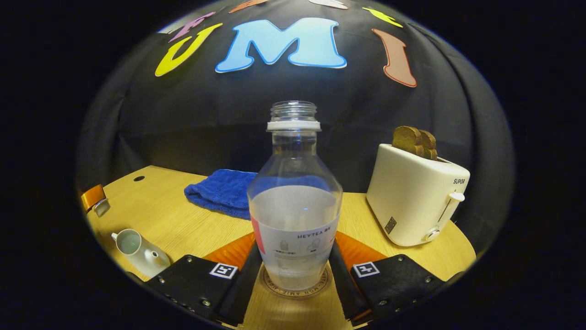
Find a light wooden table. Give the pixel, then the depth in millimetres.
(192,224), 199 mm
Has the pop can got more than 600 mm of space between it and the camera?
No pop can in view
Based on this photo, what's the distance between the folded blue towel at (219,192) and the spot at pixel (219,94)?
About 290 mm
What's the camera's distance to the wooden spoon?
No wooden spoon visible
How far apart, point to point, are the cream toaster at (414,201) and the spot at pixel (229,89)?
About 467 mm
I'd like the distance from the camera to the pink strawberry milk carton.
Not in view
